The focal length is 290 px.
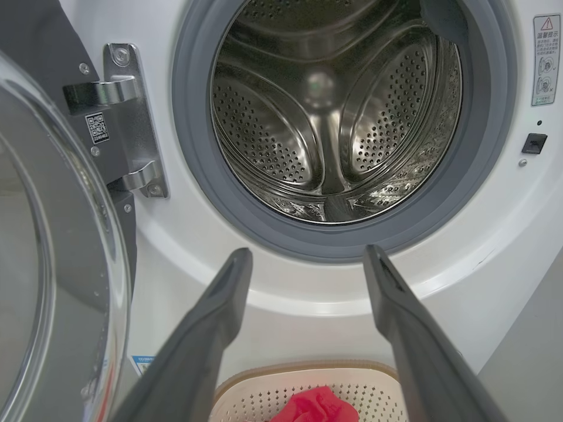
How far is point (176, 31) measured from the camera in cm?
22.2

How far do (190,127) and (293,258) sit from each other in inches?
7.14

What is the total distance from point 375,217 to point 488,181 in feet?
0.43

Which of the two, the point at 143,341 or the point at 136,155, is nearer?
the point at 136,155

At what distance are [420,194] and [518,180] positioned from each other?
10.3cm

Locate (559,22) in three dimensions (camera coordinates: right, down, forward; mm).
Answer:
(235, -161, 201)

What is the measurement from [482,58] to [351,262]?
24.8 cm

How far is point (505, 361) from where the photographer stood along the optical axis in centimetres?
50.5

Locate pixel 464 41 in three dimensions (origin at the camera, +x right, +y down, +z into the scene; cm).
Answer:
(16.7, -15.6, 23.6)

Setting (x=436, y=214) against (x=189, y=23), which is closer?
(x=189, y=23)

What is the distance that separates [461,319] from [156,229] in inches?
16.07

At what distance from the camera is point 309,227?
359 mm

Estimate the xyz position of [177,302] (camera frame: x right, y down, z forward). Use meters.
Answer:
(-0.122, 0.107, 0.352)

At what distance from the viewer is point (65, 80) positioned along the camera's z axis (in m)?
0.18

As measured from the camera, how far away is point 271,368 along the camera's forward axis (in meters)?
0.39

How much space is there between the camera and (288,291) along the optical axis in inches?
14.44

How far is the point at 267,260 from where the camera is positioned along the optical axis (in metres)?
0.34

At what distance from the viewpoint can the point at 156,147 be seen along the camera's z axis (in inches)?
10.52

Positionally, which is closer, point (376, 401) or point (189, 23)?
point (189, 23)

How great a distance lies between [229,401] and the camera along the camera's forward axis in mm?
382

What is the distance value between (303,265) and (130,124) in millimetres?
229
